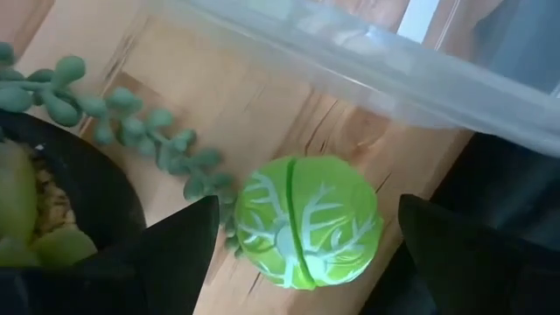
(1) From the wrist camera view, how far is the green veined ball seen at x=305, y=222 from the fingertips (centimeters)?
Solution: 2.0 cm
